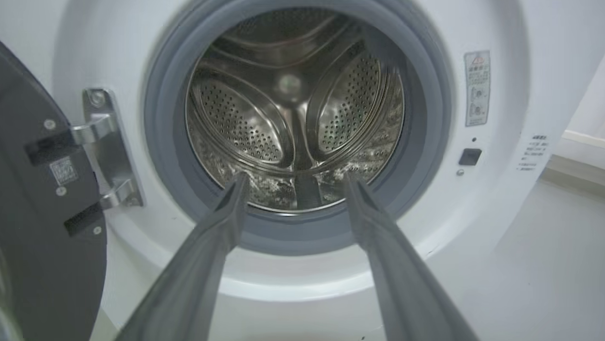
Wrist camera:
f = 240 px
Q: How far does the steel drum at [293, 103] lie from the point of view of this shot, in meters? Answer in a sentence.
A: Seen from the camera, the steel drum at [293, 103] lies at a depth of 0.645 m.
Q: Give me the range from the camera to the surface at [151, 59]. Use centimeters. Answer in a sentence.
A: The surface at [151, 59] has a depth from the camera of 22.1 cm.
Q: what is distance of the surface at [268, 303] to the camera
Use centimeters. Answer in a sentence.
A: The distance between the lens and the surface at [268, 303] is 39.1 cm.
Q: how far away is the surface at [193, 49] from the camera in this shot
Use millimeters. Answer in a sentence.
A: The distance between the lens and the surface at [193, 49] is 217 mm.
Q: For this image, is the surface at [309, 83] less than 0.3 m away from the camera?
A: No
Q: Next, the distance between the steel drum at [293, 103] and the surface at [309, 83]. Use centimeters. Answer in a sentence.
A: The steel drum at [293, 103] and the surface at [309, 83] are 6.7 cm apart.
